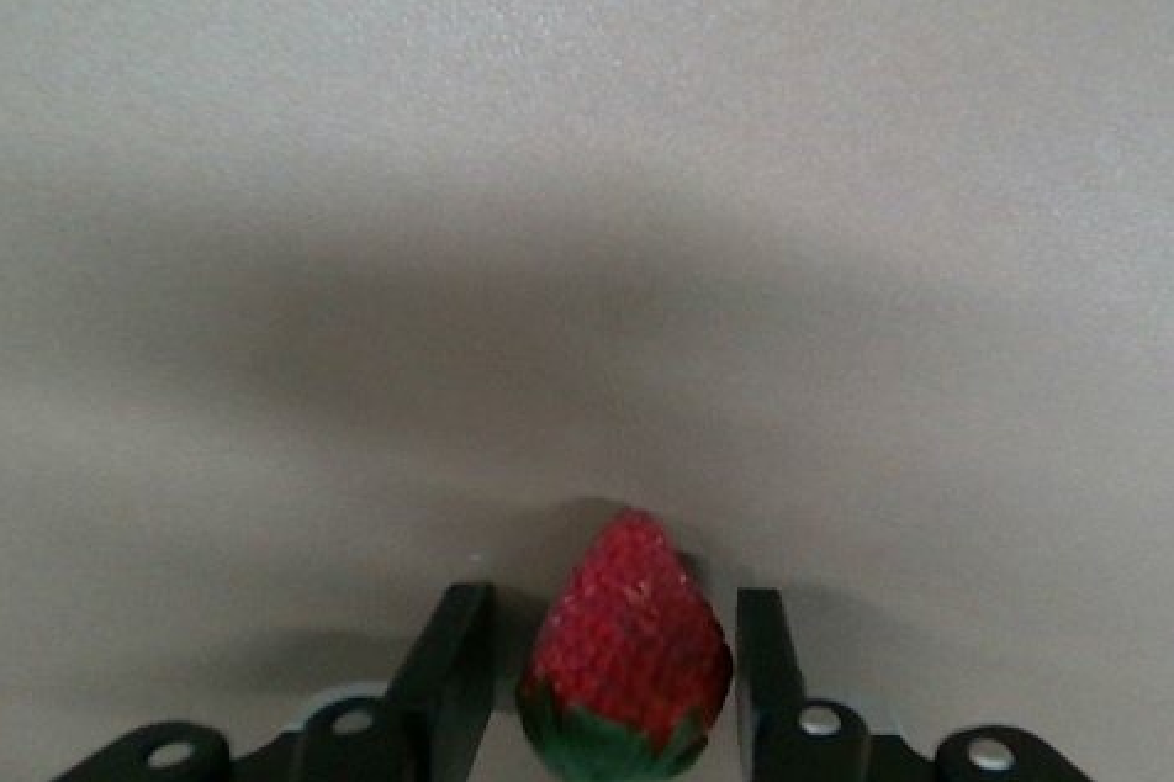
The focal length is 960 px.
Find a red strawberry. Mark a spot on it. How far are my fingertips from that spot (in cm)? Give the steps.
Where the fingertips would meet: pixel (611, 643), depth: about 16.4 cm
Red strawberry: pixel (627, 652), depth: about 13.3 cm
Ahead = object depth - fingertip depth = 13.3 - 16.4 = -3.1 cm
Right of the fingertips: about 0.4 cm
Down from the fingertips: about -1.1 cm
Total distance = sqrt(ahead^2 + right^2 + down^2) = sqrt((-3.1)^2 + 0.4^2 + (-1.1)^2) = 3.3 cm
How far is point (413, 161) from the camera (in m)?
0.14
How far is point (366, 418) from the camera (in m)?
0.14
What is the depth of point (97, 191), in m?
0.13
